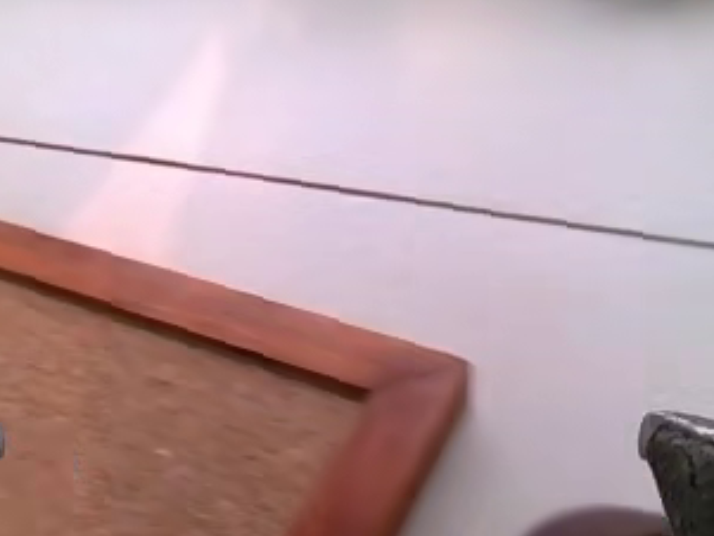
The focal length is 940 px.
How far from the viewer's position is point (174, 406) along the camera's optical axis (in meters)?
0.232

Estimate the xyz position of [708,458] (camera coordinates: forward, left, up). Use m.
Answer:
(0.092, -0.034, -0.019)

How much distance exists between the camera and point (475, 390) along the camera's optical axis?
0.777 ft

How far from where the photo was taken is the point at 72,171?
31.8 cm

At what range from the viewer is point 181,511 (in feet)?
0.685

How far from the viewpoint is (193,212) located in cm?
29.7

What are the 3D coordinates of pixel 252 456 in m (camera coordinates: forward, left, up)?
(0.218, 0.025, -0.045)

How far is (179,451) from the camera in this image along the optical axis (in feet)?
0.726

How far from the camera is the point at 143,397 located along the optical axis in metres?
0.236

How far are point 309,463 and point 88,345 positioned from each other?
0.250 ft

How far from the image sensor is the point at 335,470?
0.212m

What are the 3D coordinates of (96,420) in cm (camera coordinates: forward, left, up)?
(23.1, 6.7, -3.9)

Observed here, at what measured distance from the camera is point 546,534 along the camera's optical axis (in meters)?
0.194
